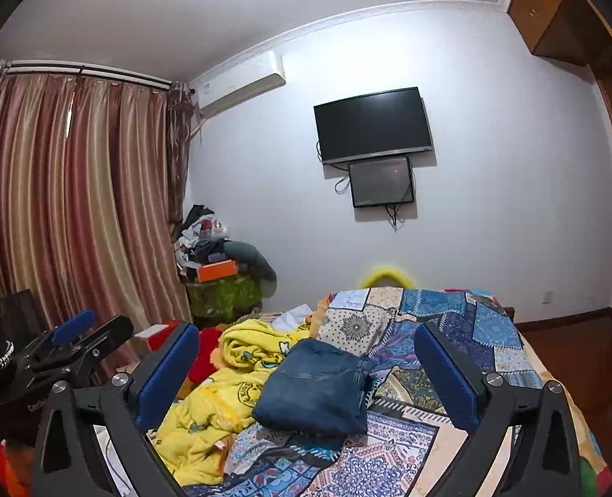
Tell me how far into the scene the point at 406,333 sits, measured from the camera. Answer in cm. Approximately 74.6 cm.
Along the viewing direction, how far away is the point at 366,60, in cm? I'd say 142.5 cm.
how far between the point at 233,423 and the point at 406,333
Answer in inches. They're about 23.0 in apart.
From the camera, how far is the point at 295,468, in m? Somewhere near 0.336 m.
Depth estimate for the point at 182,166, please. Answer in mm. Depth: 2102 mm.
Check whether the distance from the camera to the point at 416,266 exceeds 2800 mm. Nope.
